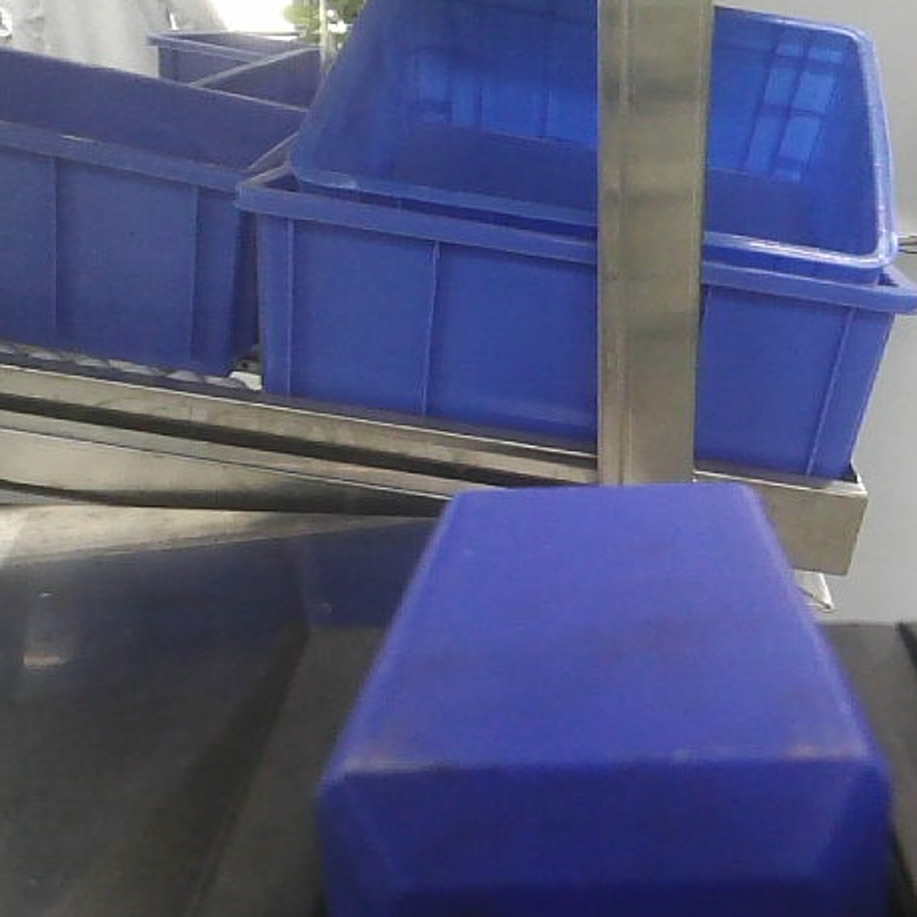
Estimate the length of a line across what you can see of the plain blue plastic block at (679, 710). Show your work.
Actual span ≈ 3.9 cm
Endpoints: (354, 710), (860, 710)
Span in the image = 860 - 354 = 506 px
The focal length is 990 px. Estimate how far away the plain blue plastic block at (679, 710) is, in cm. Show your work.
Distance from the camera = focal length × actual span / span in the image = 990 × 3.9 / 506 = 7.6 cm
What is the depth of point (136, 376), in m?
0.756
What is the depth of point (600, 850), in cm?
7.1
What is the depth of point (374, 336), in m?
0.747
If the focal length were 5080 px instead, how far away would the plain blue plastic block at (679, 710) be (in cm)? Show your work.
Distance from the camera = focal length × actual span / span in the image = 5080 × 3.9 / 506 = 39.2 cm
